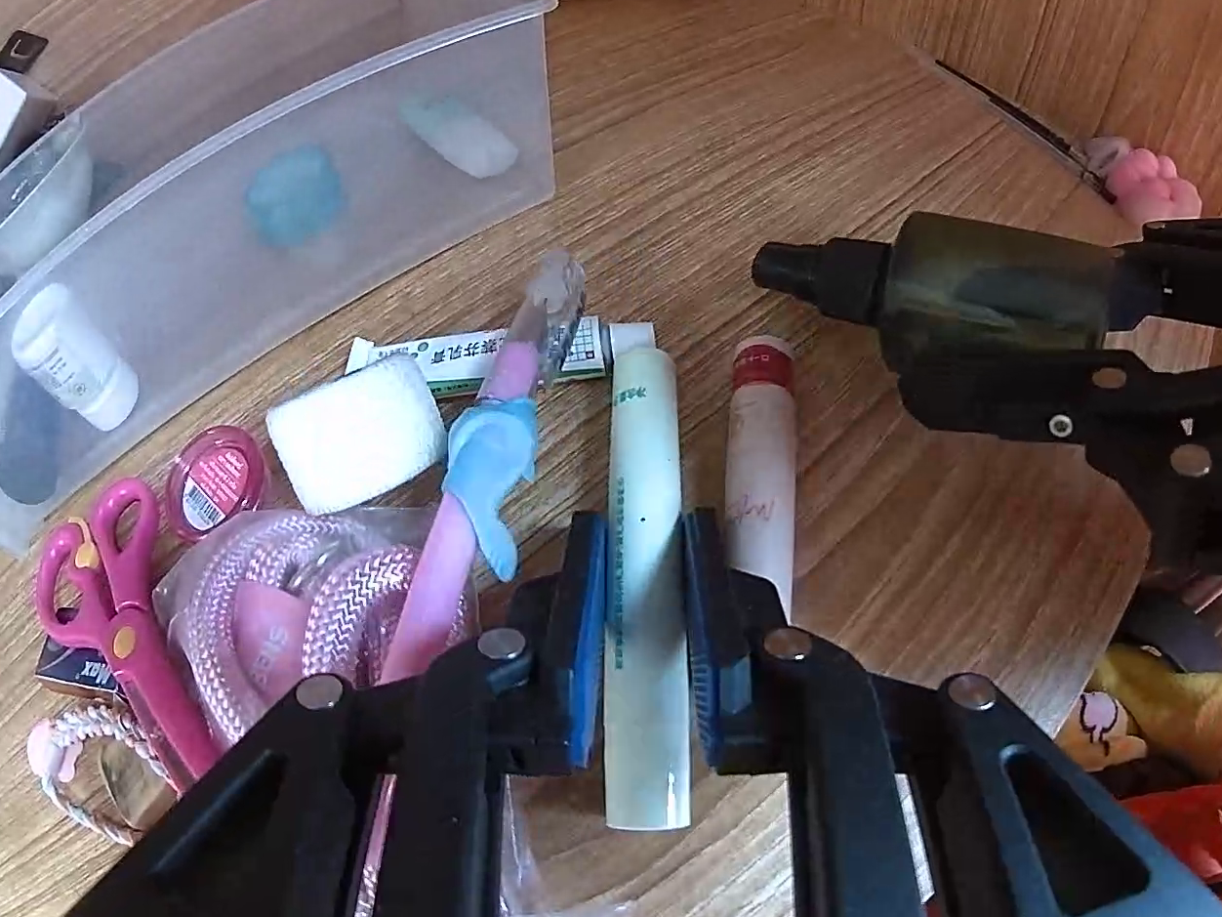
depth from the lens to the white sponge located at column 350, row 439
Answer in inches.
4 in
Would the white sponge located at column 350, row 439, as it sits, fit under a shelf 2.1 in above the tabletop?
yes
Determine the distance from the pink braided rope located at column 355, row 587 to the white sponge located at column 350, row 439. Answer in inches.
1 in
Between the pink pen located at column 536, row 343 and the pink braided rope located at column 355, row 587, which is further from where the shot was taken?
the pink pen
